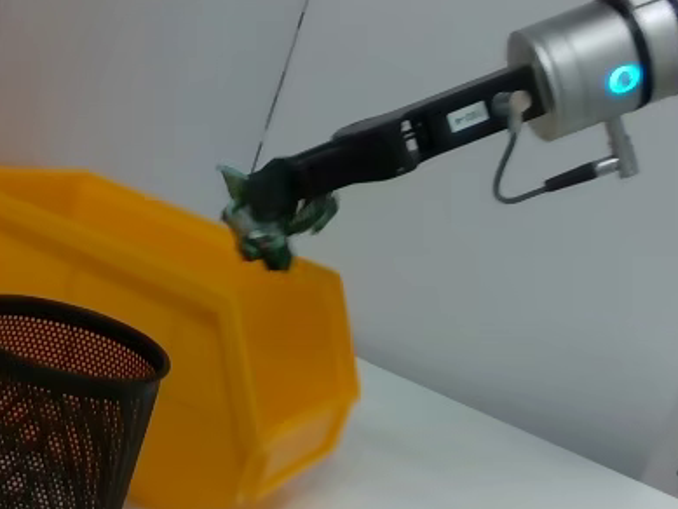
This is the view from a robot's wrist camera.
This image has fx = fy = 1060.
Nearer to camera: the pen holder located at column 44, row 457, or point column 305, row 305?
The pen holder located at column 44, row 457
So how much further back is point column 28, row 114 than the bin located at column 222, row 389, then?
142 millimeters
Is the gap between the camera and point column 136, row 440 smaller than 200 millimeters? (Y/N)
N
